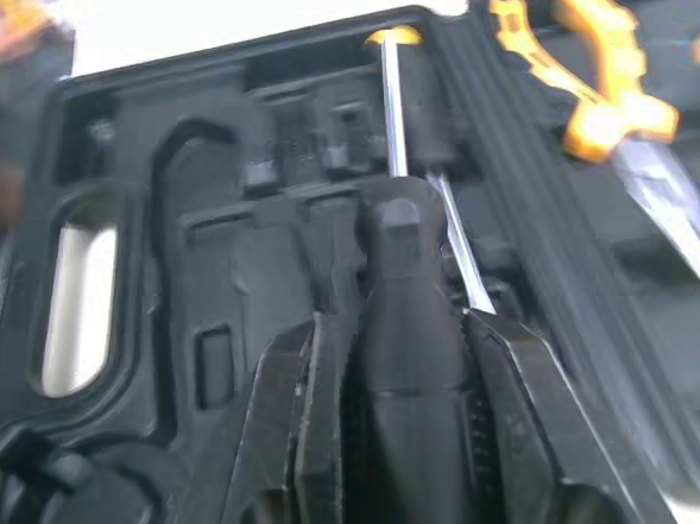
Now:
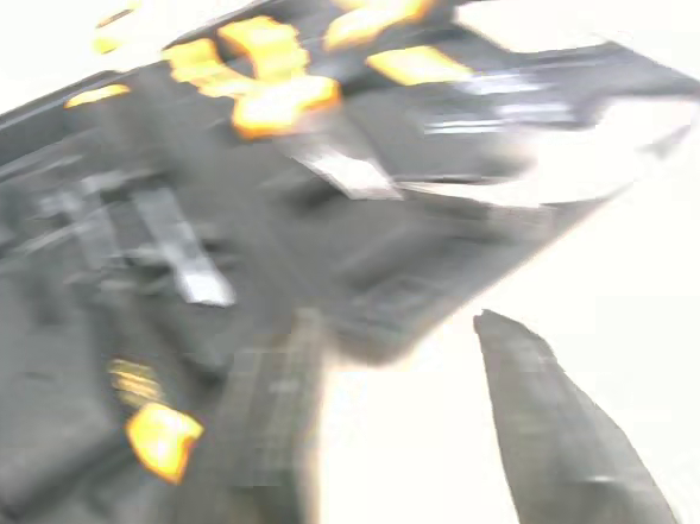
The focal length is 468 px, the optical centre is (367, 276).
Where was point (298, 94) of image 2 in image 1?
[642, 116]
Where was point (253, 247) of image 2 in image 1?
[564, 304]
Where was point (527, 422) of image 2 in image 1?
on the gripper
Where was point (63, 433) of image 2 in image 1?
hidden
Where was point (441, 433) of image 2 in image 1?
out of view
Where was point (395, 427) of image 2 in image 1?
out of view
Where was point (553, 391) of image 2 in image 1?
on the gripper
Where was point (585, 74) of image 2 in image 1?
out of view
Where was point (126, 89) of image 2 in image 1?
[432, 39]
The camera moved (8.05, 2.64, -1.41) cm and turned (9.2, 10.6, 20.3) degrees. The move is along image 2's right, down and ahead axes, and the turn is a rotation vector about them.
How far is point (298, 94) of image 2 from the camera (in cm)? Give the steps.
Match in image 1: (642, 116)
Lens distortion: small
Without the rotation = (642, 116) rotated by (-9.2, -10.6, -20.3) degrees = (477, 143)
Parallax in x = 477 - 298 = 179 px
Pixels from centre = 477 - 367 = 110 px
Depth = (focal length * move right - pixels from centre * move ahead) / parallax = (468 * 8.05 - 110 * (-1.41)) / 179 = (3767.4 - (-155.1)) / 179 = 3922.5 / 179 = 21.9 cm
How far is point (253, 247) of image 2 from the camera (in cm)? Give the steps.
Match in image 1: (564, 304)
Lens distortion: small
Without the rotation = (564, 304) rotated by (-9.2, -10.6, -20.3) degrees = (482, 323)
Parallax in x = 482 - 253 = 229 px
Pixels from centre = 482 - 367 = 115 px
Depth = (focal length * move right - pixels from centre * move ahead) / parallax = (468 * 8.05 - 115 * (-1.41)) / 229 = (3767.4 - (-162.15)) / 229 = 3929.55 / 229 = 17.2 cm
